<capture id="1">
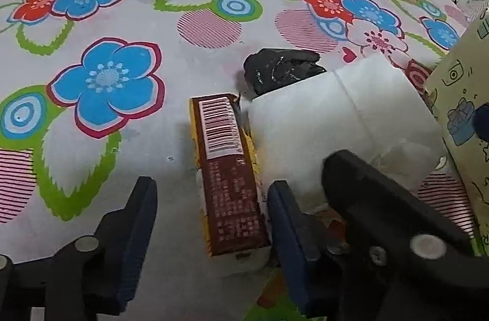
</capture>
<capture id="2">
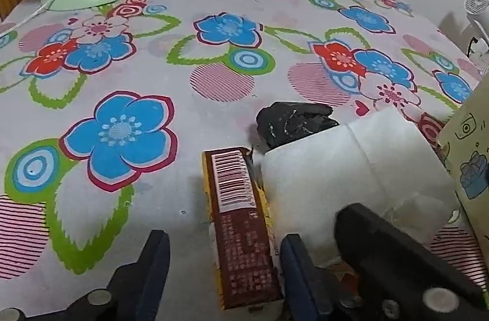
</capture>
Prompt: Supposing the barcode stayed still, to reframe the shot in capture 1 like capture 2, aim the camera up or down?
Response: Up

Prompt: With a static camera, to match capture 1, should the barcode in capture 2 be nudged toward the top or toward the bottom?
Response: Toward the top

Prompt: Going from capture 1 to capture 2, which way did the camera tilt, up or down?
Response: Up

